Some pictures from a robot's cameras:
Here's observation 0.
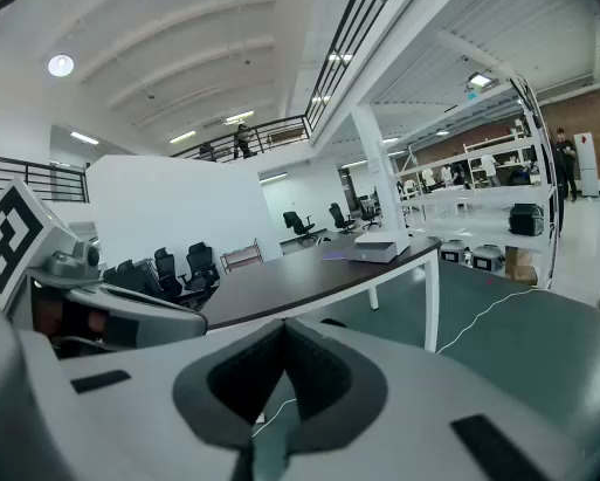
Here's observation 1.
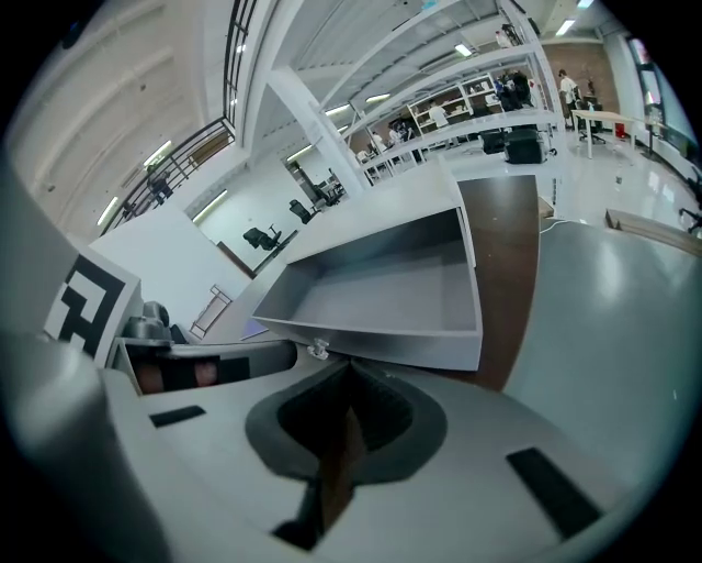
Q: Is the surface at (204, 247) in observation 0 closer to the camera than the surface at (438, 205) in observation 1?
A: no
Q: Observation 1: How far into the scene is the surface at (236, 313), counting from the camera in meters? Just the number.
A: 0.48
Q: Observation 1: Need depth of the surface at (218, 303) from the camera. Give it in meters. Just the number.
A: 1.99
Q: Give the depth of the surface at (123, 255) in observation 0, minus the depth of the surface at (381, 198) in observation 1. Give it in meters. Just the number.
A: 2.30
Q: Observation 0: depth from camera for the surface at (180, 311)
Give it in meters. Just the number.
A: 0.12
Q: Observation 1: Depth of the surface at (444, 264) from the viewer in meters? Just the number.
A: 0.15
